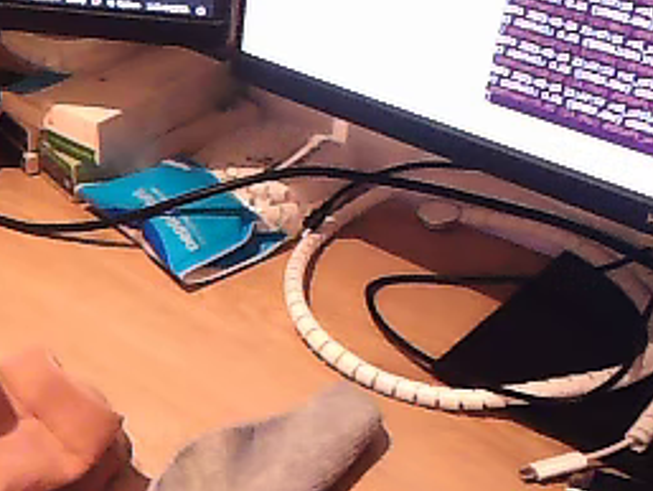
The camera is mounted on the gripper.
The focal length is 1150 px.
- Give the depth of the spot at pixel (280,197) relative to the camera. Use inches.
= 29.0
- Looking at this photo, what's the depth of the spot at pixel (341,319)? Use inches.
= 26.4
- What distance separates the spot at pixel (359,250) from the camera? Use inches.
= 29.0
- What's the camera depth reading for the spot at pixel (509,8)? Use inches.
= 22.7
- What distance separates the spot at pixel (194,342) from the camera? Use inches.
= 25.3
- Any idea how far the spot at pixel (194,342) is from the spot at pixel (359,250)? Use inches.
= 5.6
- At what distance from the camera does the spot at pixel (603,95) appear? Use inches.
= 22.2
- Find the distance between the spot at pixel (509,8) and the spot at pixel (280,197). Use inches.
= 8.4
